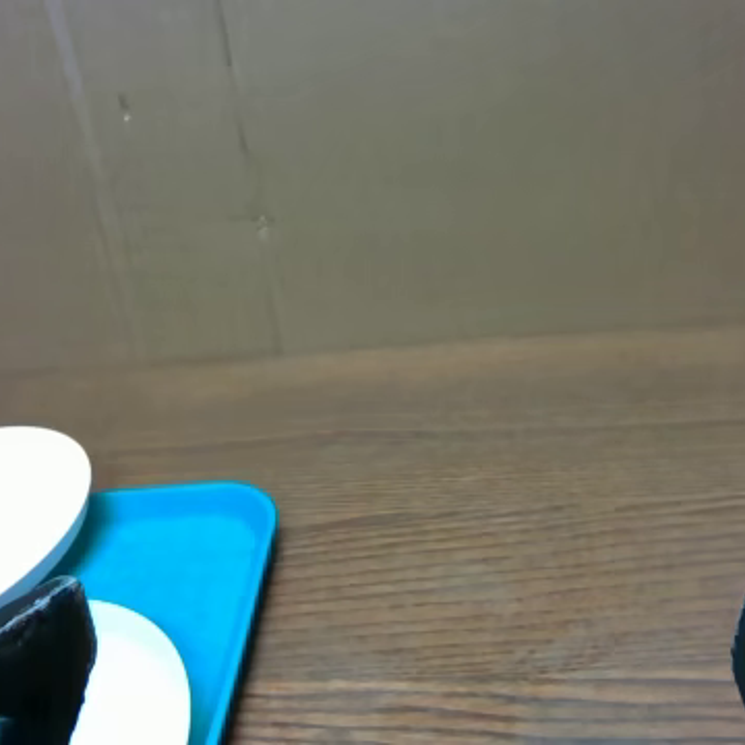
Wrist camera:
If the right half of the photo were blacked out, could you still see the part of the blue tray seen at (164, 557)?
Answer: yes
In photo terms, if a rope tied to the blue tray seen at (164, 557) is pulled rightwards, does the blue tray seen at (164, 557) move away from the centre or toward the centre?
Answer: toward the centre
